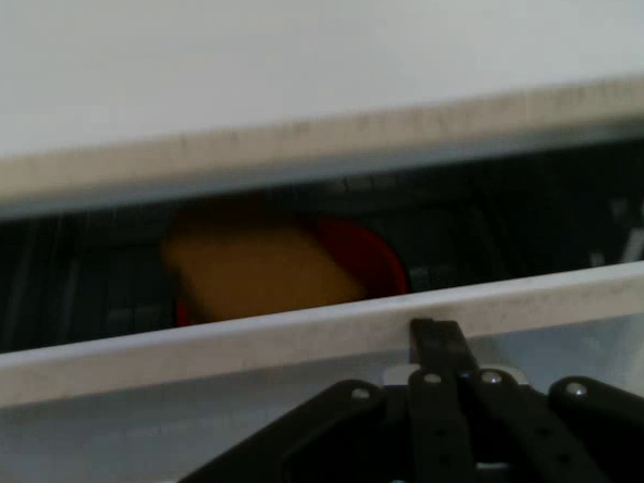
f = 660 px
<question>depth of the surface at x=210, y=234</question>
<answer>385 mm, roughly.</answer>
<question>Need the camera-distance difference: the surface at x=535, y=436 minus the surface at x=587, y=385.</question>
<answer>Around -25 mm, I think.</answer>
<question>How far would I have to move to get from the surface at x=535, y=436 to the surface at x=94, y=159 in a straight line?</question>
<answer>173 mm</answer>
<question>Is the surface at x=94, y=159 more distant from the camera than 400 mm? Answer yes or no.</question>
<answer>No</answer>
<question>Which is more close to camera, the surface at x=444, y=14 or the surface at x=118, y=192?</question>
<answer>The surface at x=118, y=192 is closer.</answer>
